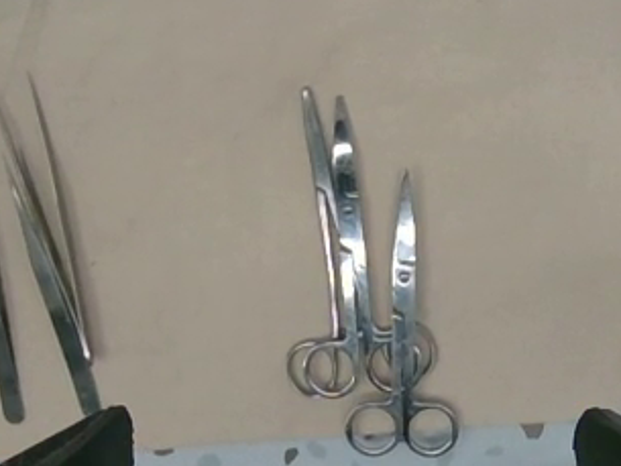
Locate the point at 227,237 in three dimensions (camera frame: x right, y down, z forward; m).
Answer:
(-0.037, 0.003, 0.368)

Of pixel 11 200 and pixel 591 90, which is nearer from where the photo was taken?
pixel 591 90

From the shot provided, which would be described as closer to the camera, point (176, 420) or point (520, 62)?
point (520, 62)

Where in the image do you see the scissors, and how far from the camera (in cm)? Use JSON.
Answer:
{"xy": [363, 320], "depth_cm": 36.8}

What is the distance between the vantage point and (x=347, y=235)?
14.19 inches

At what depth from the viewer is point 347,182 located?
1.168 ft

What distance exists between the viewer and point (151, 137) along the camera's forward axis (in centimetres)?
36.2

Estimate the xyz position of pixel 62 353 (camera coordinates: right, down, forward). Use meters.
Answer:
(-0.119, 0.058, 0.387)

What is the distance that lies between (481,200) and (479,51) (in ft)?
0.204

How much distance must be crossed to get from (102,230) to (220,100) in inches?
3.19

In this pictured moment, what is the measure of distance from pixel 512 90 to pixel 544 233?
6.3 centimetres

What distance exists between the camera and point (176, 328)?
379mm

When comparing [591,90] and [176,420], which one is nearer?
[591,90]

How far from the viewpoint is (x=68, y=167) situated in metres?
0.369

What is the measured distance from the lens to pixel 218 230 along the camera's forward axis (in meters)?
0.368

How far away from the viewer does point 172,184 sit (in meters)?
0.365

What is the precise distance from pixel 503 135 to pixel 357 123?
6.3 cm

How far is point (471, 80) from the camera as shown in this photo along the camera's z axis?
0.343 m
